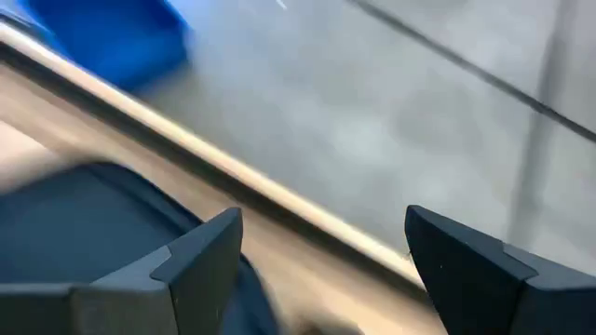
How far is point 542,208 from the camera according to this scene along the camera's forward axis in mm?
1517

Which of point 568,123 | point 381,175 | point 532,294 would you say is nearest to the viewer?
point 532,294

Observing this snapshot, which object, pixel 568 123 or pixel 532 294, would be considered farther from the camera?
pixel 568 123

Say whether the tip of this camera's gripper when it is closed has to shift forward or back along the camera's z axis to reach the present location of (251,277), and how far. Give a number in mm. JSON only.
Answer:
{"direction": "forward", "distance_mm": 220}

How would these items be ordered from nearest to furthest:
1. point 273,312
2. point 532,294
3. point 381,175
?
1. point 532,294
2. point 273,312
3. point 381,175

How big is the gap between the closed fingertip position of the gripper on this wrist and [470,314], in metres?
0.051

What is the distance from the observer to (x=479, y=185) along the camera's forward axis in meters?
1.484

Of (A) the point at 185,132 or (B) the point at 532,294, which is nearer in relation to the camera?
(B) the point at 532,294

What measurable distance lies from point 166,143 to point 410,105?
1.436m

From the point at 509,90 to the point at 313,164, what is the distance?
1.303 meters

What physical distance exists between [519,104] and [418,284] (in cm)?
184.1

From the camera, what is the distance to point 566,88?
5.976 feet

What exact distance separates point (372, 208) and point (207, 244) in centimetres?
131.8

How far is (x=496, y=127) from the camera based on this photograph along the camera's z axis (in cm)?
162.8

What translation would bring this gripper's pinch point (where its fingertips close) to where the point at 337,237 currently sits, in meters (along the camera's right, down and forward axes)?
(0.035, 0.063, 0.247)

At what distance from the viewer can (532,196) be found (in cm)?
152.8

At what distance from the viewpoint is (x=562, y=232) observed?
1494mm

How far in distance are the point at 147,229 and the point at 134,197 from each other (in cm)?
3.9

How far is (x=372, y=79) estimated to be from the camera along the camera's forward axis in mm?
1567

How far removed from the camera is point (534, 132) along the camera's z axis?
167.7cm

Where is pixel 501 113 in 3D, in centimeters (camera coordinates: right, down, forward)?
(113.0, -30.6, 166.9)

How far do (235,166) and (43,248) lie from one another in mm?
206

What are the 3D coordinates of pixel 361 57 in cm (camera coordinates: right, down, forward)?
(33.5, -59.3, 160.1)

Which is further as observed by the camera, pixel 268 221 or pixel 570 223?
pixel 570 223

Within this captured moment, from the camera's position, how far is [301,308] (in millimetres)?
332

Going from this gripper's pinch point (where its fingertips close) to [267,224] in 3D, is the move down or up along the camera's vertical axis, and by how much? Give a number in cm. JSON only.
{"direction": "down", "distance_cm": 4.7}

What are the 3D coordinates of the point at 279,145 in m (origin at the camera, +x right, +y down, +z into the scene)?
(-0.084, -0.103, 1.346)
